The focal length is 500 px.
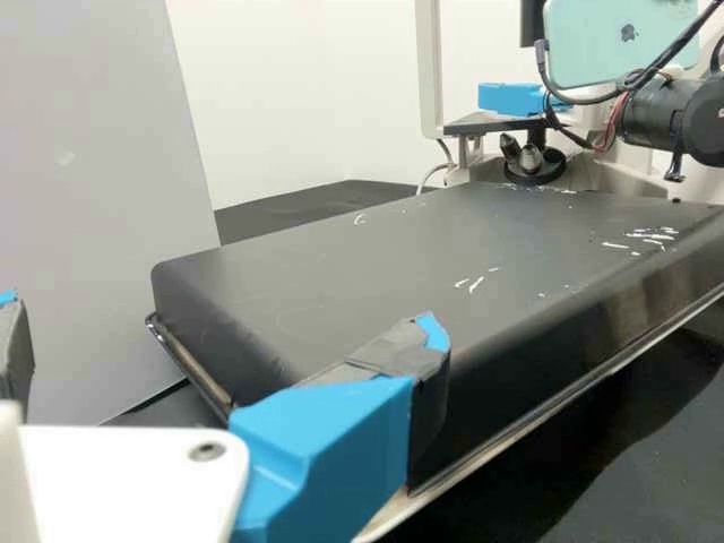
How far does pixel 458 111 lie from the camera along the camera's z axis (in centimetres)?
101.9

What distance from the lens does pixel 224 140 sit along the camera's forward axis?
1076 mm

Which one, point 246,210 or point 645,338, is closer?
point 645,338

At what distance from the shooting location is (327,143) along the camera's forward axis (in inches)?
48.15

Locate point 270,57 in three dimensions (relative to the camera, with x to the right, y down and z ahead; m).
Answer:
(-0.189, -0.463, 1.092)

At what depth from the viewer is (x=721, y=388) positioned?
35.4 cm

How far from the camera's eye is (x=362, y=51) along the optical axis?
1.107m

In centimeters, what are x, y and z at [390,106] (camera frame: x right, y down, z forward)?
(6.9, -36.6, 111.4)

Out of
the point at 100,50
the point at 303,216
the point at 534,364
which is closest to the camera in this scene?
the point at 534,364

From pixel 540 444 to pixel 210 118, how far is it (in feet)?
3.083

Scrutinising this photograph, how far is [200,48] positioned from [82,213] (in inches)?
30.71

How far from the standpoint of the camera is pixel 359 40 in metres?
1.104

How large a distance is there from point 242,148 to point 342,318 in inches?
36.50

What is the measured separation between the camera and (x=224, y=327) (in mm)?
276

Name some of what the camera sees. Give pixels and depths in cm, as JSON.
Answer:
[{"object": "black slab", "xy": [474, 273], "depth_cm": 30.2}]

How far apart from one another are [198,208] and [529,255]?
25.3cm

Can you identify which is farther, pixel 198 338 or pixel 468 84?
pixel 468 84

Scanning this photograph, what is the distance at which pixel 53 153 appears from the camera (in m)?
0.329
